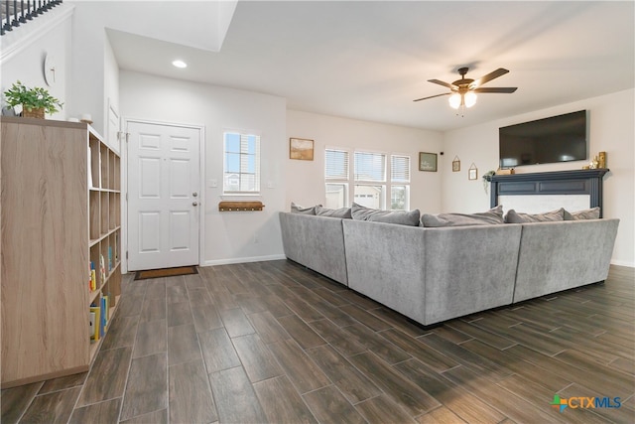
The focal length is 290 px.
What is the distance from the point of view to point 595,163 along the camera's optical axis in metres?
4.60

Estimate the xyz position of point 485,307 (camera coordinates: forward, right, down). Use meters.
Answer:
(2.44, 1.41, 0.80)

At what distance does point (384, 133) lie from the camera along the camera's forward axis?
6.46 meters

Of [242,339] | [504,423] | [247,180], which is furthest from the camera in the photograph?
[247,180]

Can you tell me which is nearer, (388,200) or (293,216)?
(293,216)

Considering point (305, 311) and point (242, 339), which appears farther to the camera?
point (305, 311)

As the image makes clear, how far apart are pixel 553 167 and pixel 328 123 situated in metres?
4.15

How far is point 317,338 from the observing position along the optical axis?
204cm

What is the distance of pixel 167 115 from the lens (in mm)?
3980

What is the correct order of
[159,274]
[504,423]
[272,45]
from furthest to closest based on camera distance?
[159,274] → [272,45] → [504,423]

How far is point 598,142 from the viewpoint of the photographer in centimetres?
466

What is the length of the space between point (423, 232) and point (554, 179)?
15.0 ft

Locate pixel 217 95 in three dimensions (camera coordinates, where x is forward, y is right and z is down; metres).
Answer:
(4.29, -1.47, -1.71)

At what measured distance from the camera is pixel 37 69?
2.14 meters

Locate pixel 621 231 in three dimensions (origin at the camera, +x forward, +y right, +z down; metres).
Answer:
(4.46, 4.66, 0.30)

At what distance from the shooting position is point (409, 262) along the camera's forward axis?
86.5 inches

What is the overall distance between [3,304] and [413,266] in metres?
2.40

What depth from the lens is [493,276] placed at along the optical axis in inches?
95.0

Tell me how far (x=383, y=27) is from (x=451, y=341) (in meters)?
2.78

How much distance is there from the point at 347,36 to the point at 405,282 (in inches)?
96.1

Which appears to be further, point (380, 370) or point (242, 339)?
point (242, 339)

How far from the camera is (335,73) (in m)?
3.84

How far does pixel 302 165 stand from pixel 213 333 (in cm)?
387
